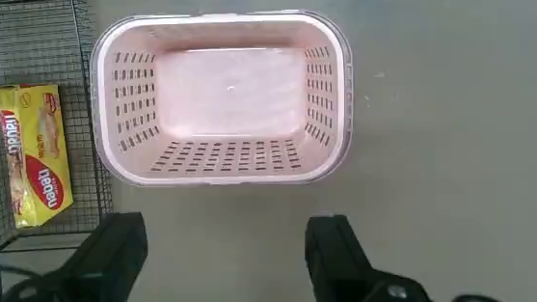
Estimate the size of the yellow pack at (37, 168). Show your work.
True span ≈ 20.0 cm
Edge pixels: (26, 85), (45, 222)
Span in the image = √((45 - 26)² + (222 - 85)²) = 138 px
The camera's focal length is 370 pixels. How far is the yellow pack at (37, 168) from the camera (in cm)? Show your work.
Depth = focal length × true span / span in the image = 370 × 20.0 / 138 = 53.6 cm
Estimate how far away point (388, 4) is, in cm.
57.9
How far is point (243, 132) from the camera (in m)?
0.601
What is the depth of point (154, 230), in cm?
62.3
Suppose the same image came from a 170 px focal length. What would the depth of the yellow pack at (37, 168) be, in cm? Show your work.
Depth = focal length × true span / span in the image = 170 × 20.0 / 138 = 24.6 cm
